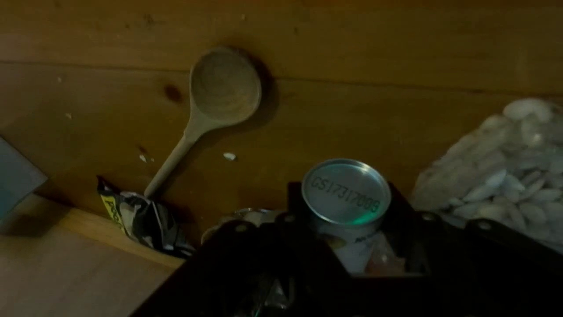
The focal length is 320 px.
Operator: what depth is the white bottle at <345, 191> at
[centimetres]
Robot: roughly 14.5 centimetres
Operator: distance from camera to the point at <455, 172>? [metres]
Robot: roughly 0.188 metres
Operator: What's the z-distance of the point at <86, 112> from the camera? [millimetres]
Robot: roughly 367 millimetres
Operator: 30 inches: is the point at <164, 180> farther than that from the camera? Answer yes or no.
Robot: no
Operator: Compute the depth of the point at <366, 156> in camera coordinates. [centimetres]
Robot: roughly 24.3 centimetres
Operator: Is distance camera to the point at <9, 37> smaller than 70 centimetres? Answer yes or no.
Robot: yes
